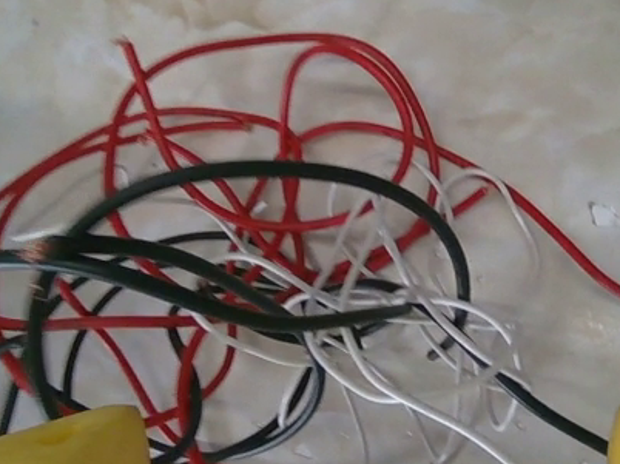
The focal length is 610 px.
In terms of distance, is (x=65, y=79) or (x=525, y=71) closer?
(x=525, y=71)

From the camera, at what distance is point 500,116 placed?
196 mm

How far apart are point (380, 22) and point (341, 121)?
1.52 inches

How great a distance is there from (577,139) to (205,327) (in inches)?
5.51

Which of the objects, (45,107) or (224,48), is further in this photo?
(45,107)

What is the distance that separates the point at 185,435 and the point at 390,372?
0.231ft

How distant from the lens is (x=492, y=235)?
0.19m

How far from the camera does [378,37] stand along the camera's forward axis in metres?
0.21

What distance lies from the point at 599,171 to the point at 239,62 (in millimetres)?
134

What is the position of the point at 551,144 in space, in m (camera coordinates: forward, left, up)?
(0.190, -0.079, 0.029)

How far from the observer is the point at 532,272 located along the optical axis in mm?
187

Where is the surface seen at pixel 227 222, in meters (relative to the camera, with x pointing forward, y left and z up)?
(0.211, 0.028, 0.003)

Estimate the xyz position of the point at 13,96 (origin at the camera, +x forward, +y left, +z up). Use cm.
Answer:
(26.1, 12.2, 5.6)

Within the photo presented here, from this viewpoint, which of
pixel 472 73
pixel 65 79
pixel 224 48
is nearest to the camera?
pixel 472 73

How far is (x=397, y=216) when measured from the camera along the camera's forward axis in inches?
8.02

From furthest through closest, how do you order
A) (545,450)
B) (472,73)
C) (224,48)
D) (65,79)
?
1. (65,79)
2. (224,48)
3. (472,73)
4. (545,450)

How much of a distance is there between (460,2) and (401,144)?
2.15 inches

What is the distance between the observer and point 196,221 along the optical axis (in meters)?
0.23

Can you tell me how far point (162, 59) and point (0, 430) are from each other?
0.496 feet

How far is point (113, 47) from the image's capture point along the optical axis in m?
0.25

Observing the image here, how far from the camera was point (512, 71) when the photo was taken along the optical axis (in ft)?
0.65

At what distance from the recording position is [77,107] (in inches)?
9.85
